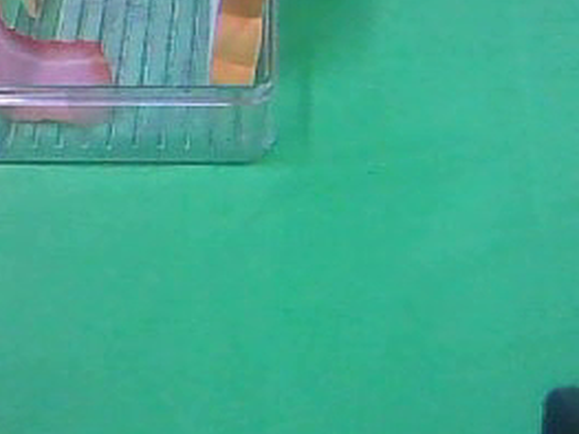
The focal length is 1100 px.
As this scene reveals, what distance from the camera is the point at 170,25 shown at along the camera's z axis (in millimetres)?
509

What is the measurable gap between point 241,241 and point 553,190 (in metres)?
0.129

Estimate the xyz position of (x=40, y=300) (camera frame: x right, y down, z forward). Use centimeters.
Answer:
(-9.5, 3.2, 41.8)

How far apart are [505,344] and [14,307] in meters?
0.184

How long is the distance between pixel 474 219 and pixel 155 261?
128mm

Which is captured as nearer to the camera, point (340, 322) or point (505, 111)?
point (340, 322)

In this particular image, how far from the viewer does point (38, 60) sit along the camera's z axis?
1.554 ft

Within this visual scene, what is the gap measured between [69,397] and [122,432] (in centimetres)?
2.4

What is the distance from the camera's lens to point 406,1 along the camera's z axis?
20.56 inches

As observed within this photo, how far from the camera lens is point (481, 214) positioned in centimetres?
44.6

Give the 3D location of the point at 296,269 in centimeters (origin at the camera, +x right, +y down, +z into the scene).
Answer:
(0.3, 2.1, 42.9)

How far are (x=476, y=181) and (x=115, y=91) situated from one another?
15.2 centimetres

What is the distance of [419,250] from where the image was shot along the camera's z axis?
43.5 centimetres

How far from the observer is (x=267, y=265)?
429 millimetres

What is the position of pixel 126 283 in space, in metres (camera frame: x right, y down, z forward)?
(-0.063, 0.026, 0.424)

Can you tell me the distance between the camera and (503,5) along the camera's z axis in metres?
0.520

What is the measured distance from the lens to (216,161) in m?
0.460

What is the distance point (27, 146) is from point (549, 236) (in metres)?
0.217

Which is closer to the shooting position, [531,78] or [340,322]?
[340,322]

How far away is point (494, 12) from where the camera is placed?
0.517 m
